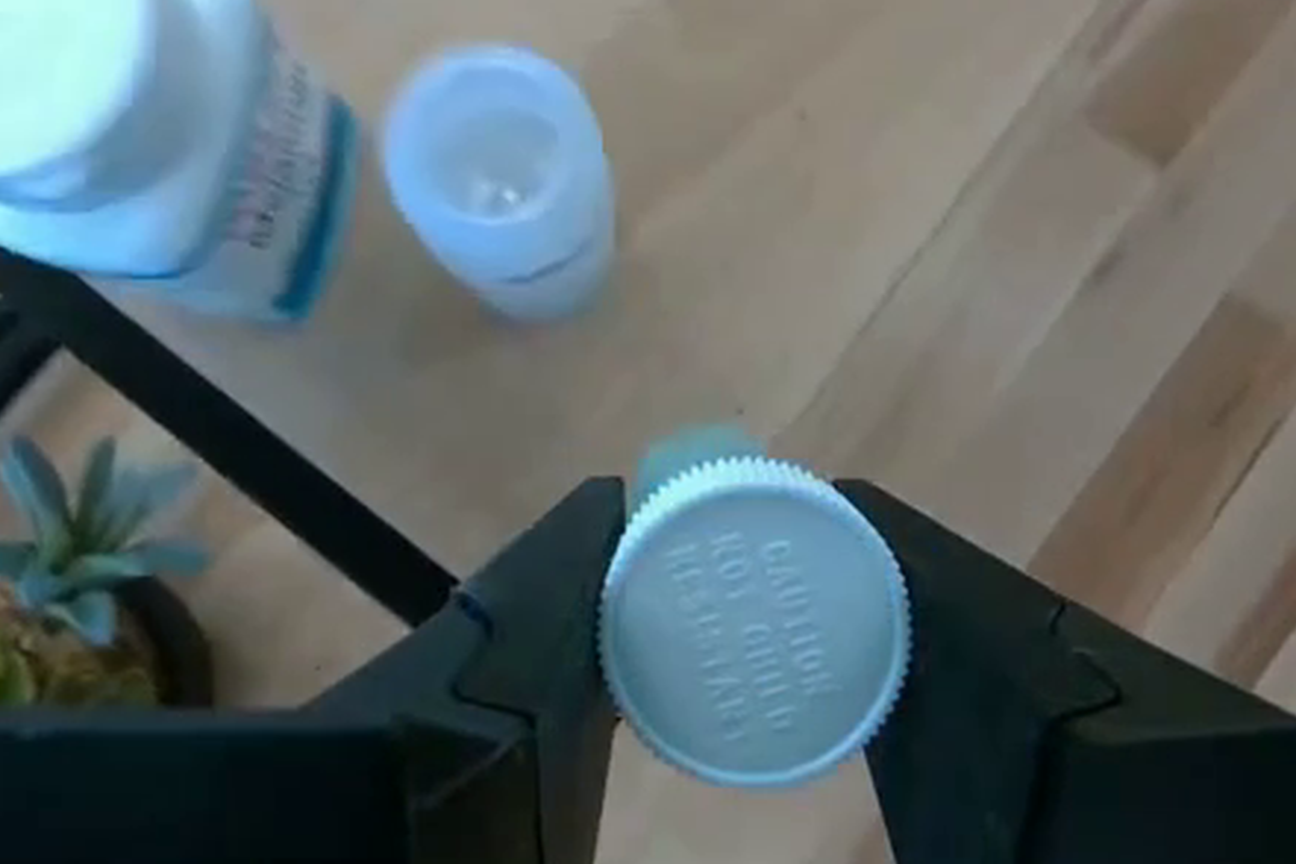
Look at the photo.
The real-world width of the small white-capped bottle is close to 1 in.
From the lens, the small white-capped bottle is about 3 in away.
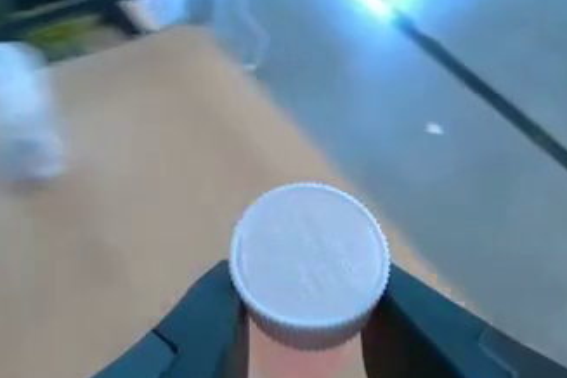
The real-world width of the white cap is close to 1 in.
From the lens, the white cap is about 4 in away.
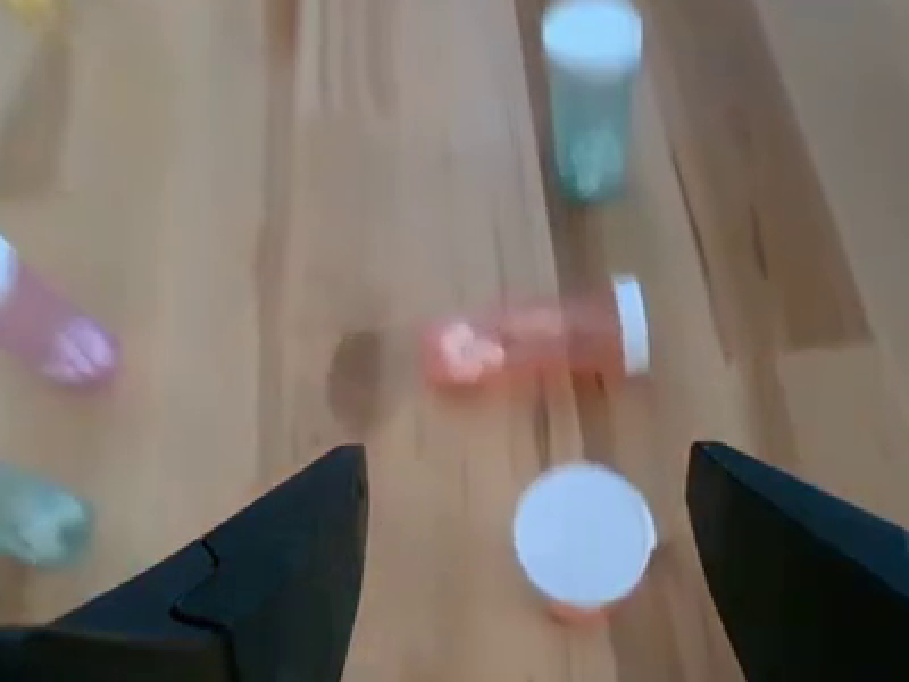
From the lens, the white cap is about 5 in away.
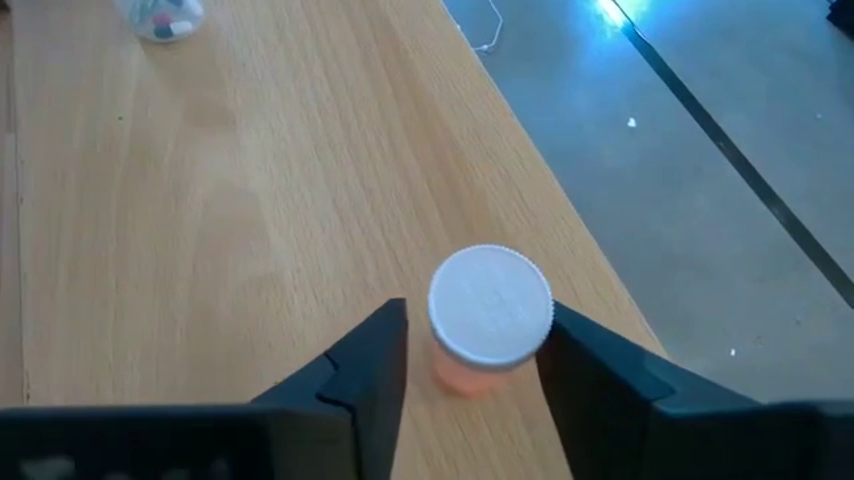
From the lens, the white cap is about 3 in away.
